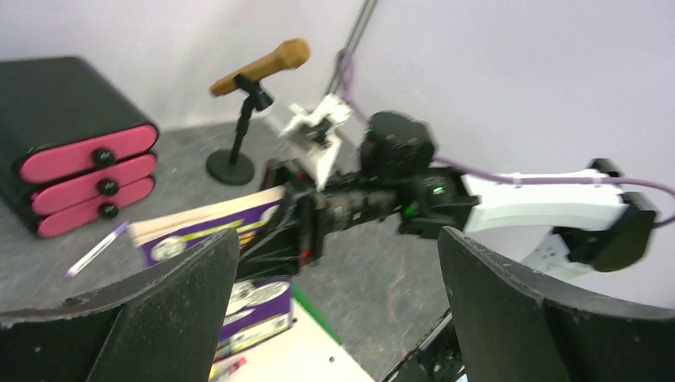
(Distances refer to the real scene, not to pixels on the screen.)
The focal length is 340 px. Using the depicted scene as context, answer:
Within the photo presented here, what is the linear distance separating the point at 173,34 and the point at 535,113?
789 millimetres

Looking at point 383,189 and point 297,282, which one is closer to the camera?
point 383,189

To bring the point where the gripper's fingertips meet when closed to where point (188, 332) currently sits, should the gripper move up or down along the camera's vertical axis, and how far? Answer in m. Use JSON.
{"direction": "down", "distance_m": 0.021}

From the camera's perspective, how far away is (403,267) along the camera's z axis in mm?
801

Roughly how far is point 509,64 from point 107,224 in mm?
879

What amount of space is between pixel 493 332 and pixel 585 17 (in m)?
0.816

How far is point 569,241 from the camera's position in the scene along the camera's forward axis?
0.460 meters

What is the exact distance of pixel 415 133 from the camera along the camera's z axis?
1.080 feet

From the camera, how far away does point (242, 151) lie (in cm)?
85.4

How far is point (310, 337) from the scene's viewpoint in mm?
566

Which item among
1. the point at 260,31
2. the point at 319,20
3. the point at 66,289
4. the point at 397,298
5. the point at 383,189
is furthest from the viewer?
the point at 319,20

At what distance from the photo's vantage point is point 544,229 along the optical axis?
2.697 feet

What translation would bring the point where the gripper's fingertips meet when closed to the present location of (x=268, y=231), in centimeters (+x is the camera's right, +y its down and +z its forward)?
(-6.4, 1.7, 15.8)

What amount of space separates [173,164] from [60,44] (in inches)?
10.76

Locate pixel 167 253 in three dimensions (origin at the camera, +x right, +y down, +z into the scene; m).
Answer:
(-0.139, 0.048, 0.271)

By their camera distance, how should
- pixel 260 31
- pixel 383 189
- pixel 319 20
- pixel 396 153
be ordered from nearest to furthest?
1. pixel 396 153
2. pixel 383 189
3. pixel 260 31
4. pixel 319 20

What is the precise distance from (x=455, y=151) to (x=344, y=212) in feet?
2.172

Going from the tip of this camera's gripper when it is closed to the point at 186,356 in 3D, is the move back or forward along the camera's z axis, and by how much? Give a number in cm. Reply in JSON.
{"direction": "back", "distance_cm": 5.2}

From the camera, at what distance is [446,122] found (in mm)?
916

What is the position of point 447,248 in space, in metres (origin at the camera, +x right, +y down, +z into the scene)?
(0.041, 0.022, 0.135)

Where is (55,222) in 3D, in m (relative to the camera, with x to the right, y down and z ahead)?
(-0.433, 0.045, 0.513)

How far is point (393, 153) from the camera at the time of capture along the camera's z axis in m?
0.322

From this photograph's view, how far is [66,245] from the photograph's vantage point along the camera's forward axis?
0.537m

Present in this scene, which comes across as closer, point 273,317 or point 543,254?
point 273,317

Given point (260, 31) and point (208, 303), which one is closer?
point (208, 303)

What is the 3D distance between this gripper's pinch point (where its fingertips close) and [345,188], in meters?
0.206

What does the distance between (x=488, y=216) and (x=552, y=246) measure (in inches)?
6.96
